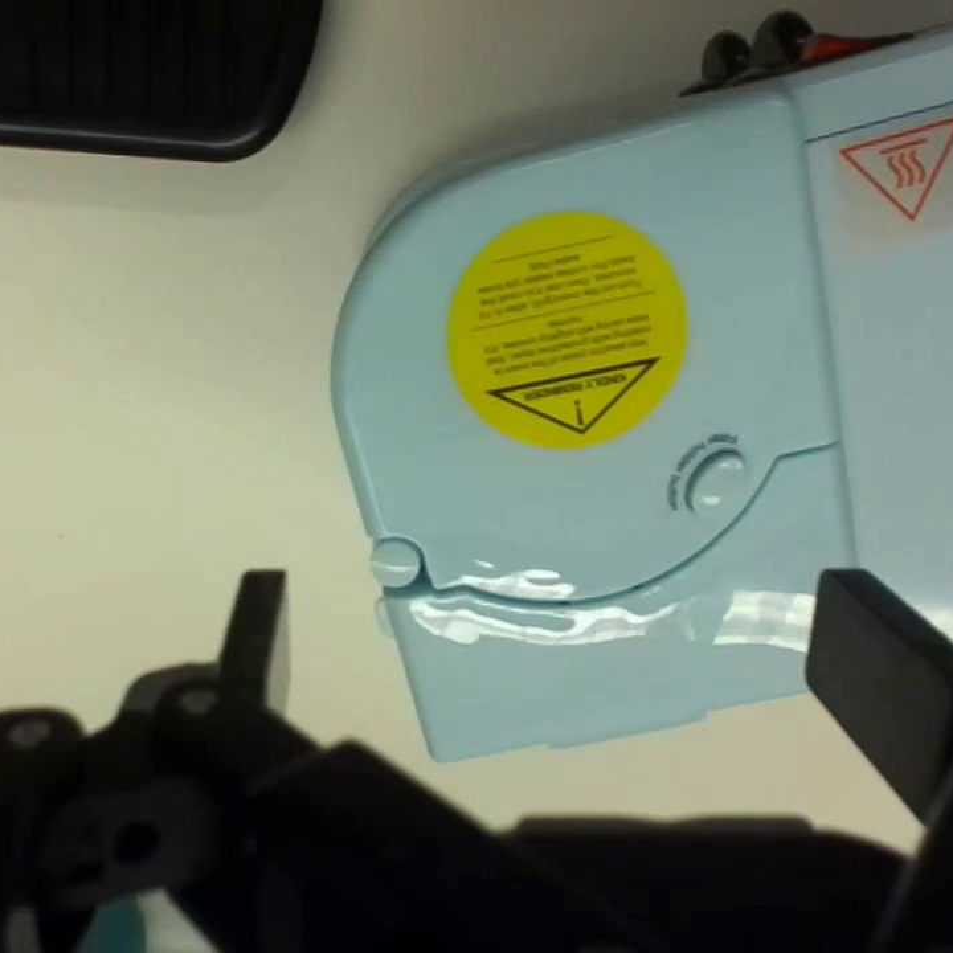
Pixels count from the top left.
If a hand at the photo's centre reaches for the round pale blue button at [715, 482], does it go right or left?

Right.

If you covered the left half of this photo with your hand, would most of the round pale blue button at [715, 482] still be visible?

Yes.

